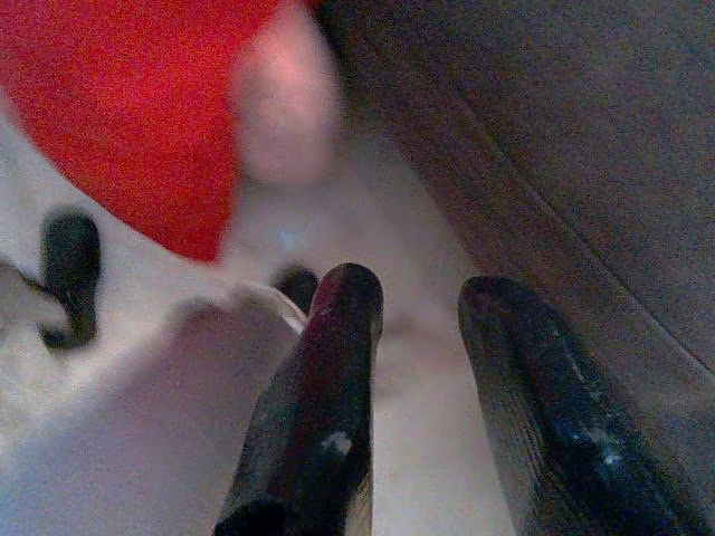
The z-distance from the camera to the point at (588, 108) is 23 centimeters.
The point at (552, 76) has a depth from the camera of 23 centimeters.
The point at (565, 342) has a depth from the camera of 7 centimeters.
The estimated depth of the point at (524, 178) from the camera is 27 centimeters.
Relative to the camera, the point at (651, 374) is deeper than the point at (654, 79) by 8 centimeters.
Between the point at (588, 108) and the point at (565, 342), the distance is 20 centimeters.
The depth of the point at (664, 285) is 26 centimeters.
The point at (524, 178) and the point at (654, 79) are 8 centimeters apart.
